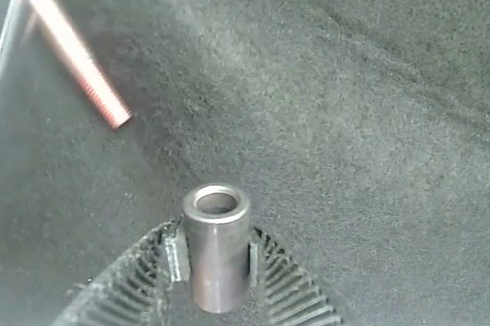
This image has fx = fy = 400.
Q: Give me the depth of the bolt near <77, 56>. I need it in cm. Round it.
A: Approx. 18 centimeters.
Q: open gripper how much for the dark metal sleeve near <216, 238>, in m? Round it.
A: Approx. 0.02 meters.
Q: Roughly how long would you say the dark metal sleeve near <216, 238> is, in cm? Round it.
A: Approx. 4 centimeters.
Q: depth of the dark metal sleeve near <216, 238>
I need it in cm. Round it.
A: Approx. 11 centimeters.
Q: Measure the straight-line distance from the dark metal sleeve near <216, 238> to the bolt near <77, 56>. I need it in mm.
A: Approx. 115 millimeters.
